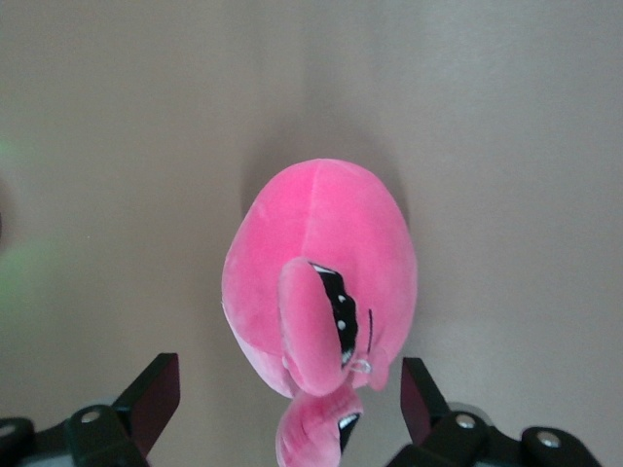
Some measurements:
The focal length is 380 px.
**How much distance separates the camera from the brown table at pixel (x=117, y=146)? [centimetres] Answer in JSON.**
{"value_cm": 37.5}

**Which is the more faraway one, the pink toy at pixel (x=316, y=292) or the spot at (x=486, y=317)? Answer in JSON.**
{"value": "spot at (x=486, y=317)"}

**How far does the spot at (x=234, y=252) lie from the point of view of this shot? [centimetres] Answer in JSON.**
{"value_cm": 23.9}

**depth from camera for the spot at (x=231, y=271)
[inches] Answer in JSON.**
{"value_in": 9.3}

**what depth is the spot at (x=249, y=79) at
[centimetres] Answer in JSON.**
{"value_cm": 32.7}

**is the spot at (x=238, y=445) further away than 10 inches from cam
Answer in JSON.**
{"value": true}

